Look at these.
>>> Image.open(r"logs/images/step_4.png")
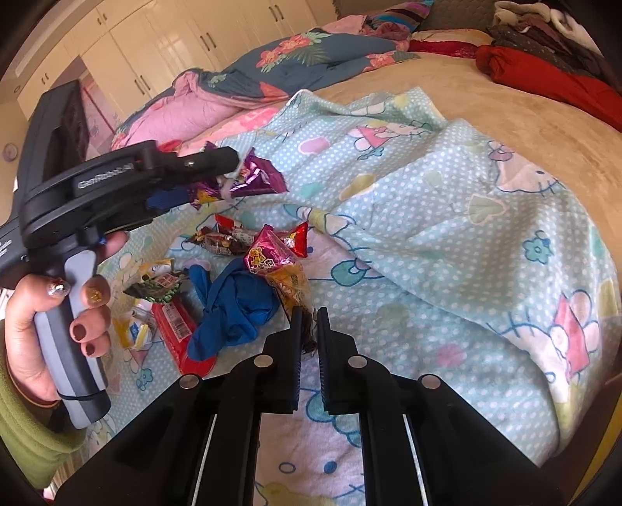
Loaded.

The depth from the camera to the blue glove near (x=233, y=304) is 146mm.
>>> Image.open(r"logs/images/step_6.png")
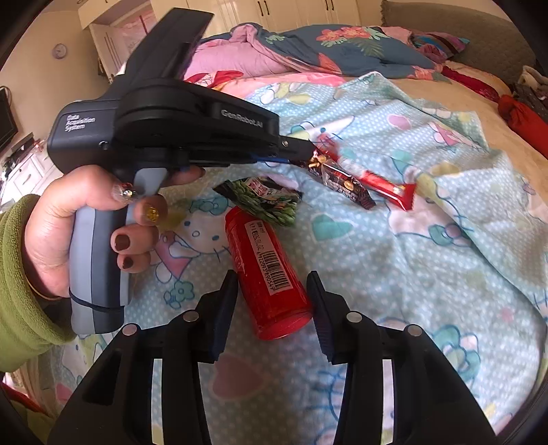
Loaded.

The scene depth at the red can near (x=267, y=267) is 115mm.
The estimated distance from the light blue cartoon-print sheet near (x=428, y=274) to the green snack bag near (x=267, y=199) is 126mm.
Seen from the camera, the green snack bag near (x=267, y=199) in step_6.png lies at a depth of 152mm.
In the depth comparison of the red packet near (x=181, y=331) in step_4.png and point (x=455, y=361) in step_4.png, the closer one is point (x=455, y=361) in step_4.png.
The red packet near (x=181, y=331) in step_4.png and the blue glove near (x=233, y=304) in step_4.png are 48mm apart.
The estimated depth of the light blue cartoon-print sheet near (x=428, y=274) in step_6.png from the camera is 107mm.
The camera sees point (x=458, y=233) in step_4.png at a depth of 134mm.
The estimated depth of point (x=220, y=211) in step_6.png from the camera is 192mm.
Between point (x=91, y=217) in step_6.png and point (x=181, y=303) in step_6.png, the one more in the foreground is point (x=91, y=217) in step_6.png.
